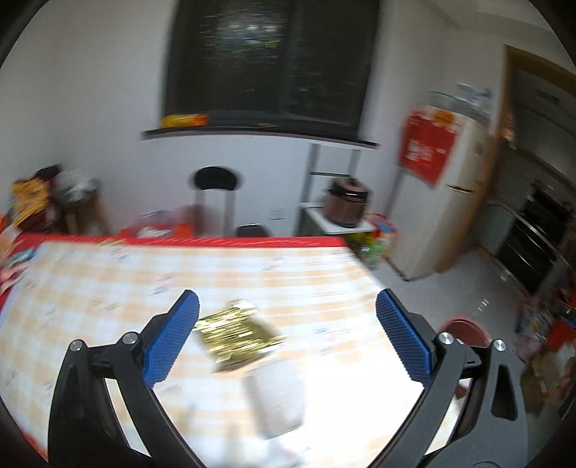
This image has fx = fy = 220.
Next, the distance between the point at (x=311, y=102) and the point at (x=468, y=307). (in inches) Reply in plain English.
The point at (x=468, y=307) lies at a distance from the point at (x=311, y=102) of about 84.6 inches.
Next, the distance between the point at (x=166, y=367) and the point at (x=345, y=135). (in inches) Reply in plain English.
The point at (x=345, y=135) lies at a distance from the point at (x=166, y=367) of about 66.2 inches.
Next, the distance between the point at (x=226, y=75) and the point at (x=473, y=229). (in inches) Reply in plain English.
The point at (x=473, y=229) lies at a distance from the point at (x=226, y=75) of about 93.4 inches.
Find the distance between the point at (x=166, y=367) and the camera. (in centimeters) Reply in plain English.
The point at (x=166, y=367) sits 6.6 centimeters from the camera.
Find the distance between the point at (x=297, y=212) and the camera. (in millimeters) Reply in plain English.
Looking through the camera, the point at (x=297, y=212) is about 1652 millimeters away.
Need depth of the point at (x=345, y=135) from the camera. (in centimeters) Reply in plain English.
From the viewpoint of this photo, the point at (x=345, y=135) is 149.5 centimeters away.
